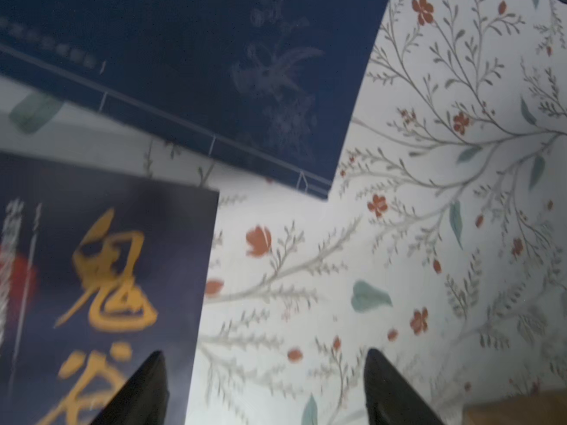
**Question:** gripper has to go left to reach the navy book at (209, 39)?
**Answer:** Yes

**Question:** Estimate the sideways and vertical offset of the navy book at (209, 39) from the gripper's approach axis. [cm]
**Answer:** Left by 2.5 cm; up by 8.9 cm

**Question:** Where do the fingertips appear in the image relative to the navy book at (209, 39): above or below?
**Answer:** Below

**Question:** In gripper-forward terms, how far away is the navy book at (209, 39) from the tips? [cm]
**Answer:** 9.2 cm

